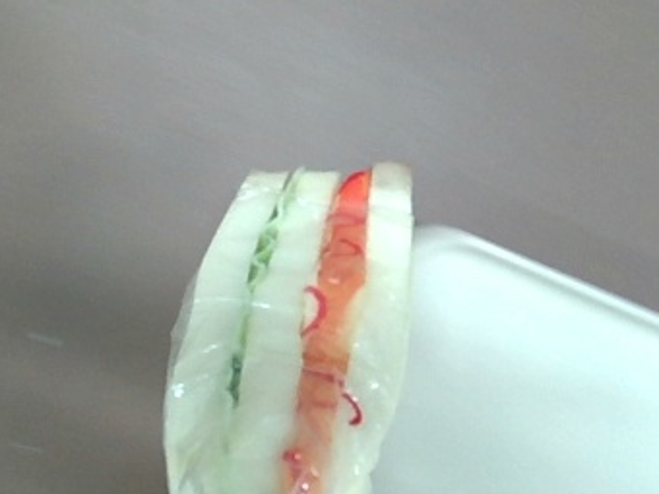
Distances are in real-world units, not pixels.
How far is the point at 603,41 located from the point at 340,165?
10.7 cm

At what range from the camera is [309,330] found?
5.72 inches

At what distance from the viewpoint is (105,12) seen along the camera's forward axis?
0.274 meters

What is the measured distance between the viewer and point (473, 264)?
28.1 centimetres

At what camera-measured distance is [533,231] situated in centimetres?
28.5

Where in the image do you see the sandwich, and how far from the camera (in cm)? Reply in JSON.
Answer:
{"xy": [289, 388], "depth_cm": 13.8}

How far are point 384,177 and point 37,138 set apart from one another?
158mm

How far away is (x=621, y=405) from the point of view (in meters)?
0.288

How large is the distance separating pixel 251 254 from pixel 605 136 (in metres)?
0.179

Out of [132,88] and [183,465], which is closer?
[183,465]

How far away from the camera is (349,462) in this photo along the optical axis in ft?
0.446

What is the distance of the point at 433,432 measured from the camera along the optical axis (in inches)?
11.22

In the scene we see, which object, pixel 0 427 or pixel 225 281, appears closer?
pixel 225 281

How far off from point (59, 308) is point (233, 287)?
151mm

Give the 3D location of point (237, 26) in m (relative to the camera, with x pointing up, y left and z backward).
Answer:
(0.079, 0.033, -0.277)

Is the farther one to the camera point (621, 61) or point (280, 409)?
point (621, 61)

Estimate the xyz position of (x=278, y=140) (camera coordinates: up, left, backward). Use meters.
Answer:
(0.039, 0.019, -0.280)

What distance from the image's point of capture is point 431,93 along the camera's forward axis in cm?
28.1
